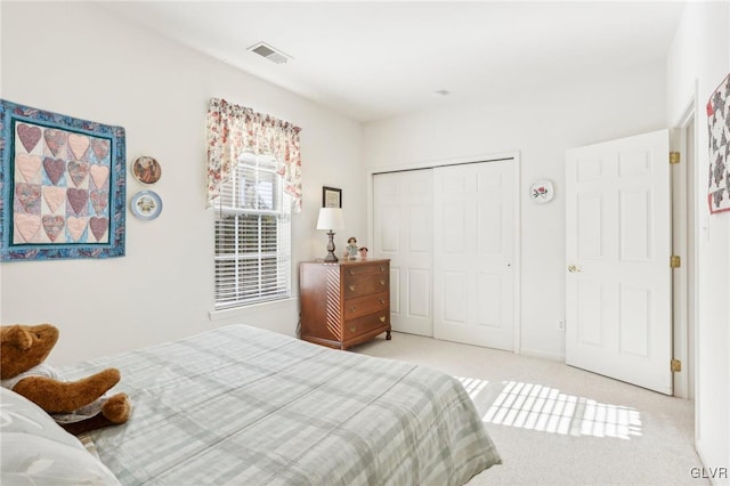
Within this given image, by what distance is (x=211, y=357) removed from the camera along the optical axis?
1.73 m

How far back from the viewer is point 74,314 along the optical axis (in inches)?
89.6

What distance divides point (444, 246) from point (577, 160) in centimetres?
159

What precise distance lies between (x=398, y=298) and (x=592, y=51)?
3.14 metres

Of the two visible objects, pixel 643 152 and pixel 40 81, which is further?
pixel 643 152

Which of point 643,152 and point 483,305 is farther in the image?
point 483,305

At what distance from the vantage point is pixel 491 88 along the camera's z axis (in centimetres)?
366

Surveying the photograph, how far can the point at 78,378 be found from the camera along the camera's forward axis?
1444 mm

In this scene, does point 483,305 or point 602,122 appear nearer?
point 602,122

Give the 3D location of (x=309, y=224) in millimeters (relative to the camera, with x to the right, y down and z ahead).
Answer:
(-608, -207, 4012)

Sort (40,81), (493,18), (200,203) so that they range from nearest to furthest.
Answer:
(40,81) < (493,18) < (200,203)

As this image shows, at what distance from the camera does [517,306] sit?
12.4 ft

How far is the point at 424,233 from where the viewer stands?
4410 mm

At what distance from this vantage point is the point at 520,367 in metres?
3.35

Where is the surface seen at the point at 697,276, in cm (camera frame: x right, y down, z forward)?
(182, 18, 200)

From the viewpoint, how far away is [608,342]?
3.08 meters

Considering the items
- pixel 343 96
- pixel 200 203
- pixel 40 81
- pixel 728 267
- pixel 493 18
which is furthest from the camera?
pixel 343 96

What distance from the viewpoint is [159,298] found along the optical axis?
270cm

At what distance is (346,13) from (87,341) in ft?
8.94

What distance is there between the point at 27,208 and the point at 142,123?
0.90 m

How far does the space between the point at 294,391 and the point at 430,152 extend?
350 cm

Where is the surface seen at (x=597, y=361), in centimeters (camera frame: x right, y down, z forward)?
(200, 102, 315)

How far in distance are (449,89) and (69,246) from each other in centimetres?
344
